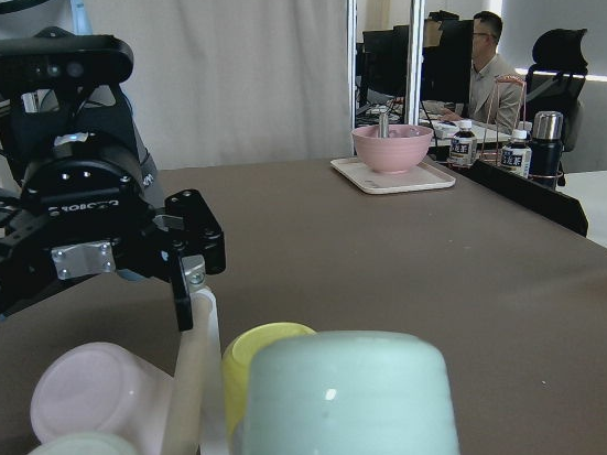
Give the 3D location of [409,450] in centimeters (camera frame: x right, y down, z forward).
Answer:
(2.4, 5.0, 11.4)

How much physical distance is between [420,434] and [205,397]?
165 millimetres

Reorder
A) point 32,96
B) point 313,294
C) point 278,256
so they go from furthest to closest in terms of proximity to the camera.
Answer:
1. point 278,256
2. point 313,294
3. point 32,96

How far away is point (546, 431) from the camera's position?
1.407 feet

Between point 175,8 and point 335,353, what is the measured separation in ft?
6.22

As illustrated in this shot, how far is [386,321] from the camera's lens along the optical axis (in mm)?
606

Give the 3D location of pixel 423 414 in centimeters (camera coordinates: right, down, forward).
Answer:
(2.9, 4.5, 12.0)

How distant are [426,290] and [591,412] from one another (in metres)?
0.26

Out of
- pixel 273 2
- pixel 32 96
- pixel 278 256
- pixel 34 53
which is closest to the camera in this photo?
pixel 34 53

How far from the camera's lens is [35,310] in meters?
0.66

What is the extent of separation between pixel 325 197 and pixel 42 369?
673mm

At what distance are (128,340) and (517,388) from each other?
0.42 m

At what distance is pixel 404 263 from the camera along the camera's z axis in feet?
2.49

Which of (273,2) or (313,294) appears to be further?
(273,2)

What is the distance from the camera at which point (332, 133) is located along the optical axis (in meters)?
2.00

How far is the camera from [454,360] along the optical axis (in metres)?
0.53

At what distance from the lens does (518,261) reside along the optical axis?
0.75 meters

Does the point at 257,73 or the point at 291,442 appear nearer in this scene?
the point at 291,442

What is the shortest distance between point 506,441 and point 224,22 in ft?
5.71

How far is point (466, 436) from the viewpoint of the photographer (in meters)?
0.43

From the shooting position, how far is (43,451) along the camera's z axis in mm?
216

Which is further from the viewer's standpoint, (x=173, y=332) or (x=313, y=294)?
(x=313, y=294)

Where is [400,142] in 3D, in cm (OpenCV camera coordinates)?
(22.1, -19.3, 116.6)
